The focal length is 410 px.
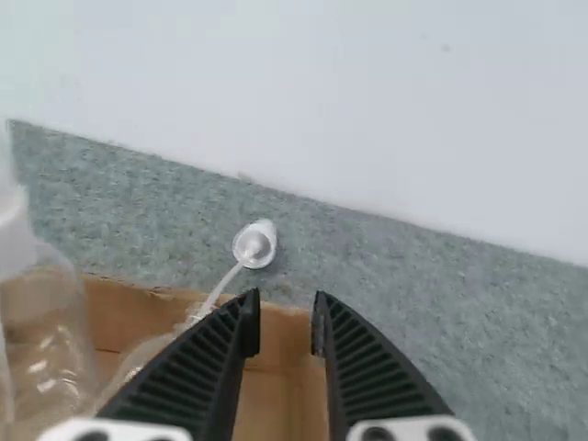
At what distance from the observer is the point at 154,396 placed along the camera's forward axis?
8.8 cm

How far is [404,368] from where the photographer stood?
100 mm

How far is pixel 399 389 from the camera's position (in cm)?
9.4

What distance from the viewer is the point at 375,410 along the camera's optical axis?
0.088 m

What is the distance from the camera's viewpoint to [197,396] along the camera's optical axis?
9.4 centimetres

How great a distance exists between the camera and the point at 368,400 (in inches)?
3.53

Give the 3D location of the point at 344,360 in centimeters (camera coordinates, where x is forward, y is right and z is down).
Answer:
(10.0, 1.0, 3.4)

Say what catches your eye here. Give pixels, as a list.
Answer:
- white wall (367,92)

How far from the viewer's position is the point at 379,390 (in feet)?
0.304

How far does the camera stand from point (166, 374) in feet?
0.310
